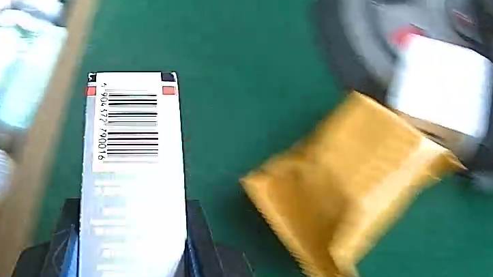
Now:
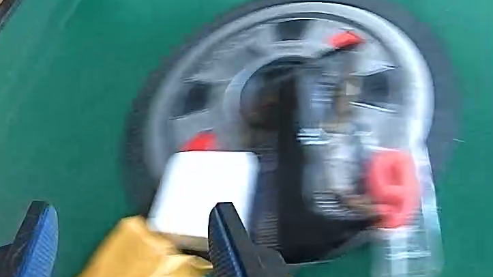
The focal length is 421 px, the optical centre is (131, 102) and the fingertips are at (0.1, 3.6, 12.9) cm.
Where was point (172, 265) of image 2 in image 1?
[429, 153]
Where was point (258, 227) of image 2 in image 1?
out of view
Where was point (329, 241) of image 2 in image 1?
out of view
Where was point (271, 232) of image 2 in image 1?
out of view
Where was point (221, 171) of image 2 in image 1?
[460, 68]
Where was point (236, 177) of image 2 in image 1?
[475, 78]
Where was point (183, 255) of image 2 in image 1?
[435, 143]
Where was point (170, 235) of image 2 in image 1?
[412, 119]
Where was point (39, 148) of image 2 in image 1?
[192, 5]
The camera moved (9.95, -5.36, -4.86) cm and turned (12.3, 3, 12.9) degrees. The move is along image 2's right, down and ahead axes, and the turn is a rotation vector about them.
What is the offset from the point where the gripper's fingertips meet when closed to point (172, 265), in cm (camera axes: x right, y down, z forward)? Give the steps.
Match in image 1: (429, 153)
Lens distortion: too large to triangulate
Depth ≈ 19.5 cm
Right of the camera ≈ 2.0 cm
Down from the camera ≈ 8.0 cm
From the fingertips = (right, down, depth) − fingertips = (2.0, 8.0, 19.5) − (0.1, 3.6, 12.9) = (1.9, 4.4, 6.6) cm
Is that point where the fingertips would close? no
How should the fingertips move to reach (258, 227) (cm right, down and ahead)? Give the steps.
Match in image 1: out of view, so can't triangulate
Depth ≈ 19.1 cm
Right of the camera ≈ 6.1 cm
Down from the camera ≈ 6.1 cm
From the fingertips = (right, down, depth) − fingertips = (6.1, 6.1, 19.1) − (0.1, 3.6, 12.9) = (6.0, 2.5, 6.2) cm
Is that point where the fingertips would close? no
